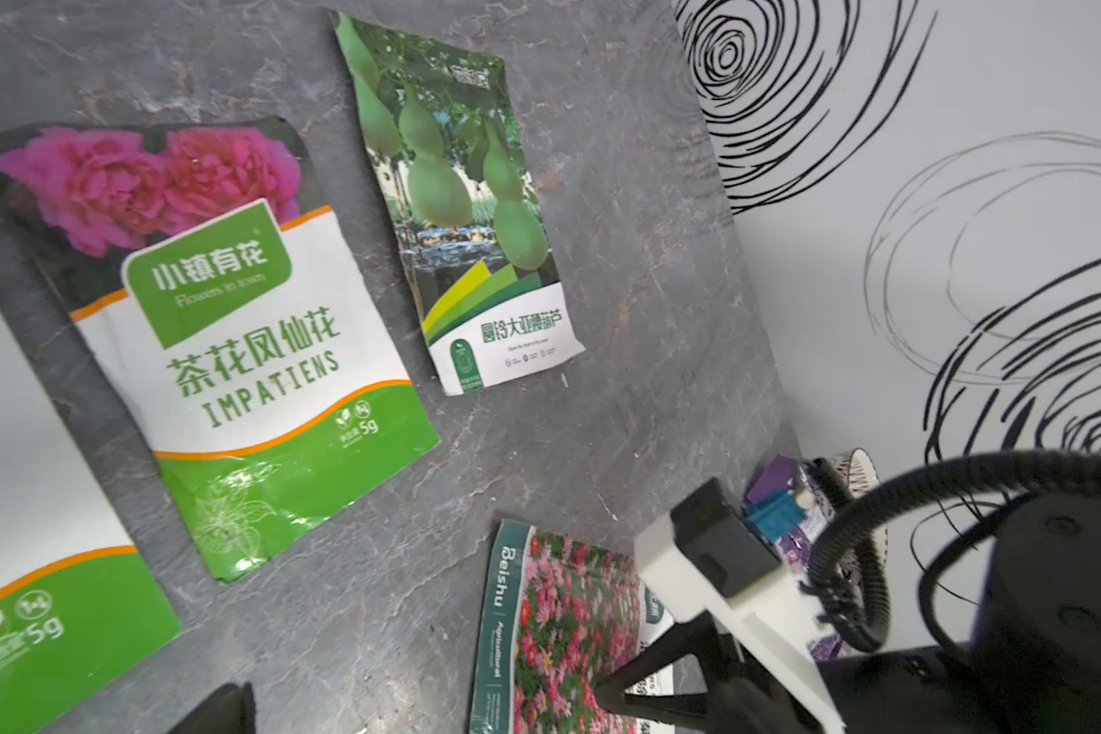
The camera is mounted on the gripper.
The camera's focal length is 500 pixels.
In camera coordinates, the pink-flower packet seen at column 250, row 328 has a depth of 18.5cm.
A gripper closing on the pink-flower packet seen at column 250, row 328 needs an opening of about 10.4cm.
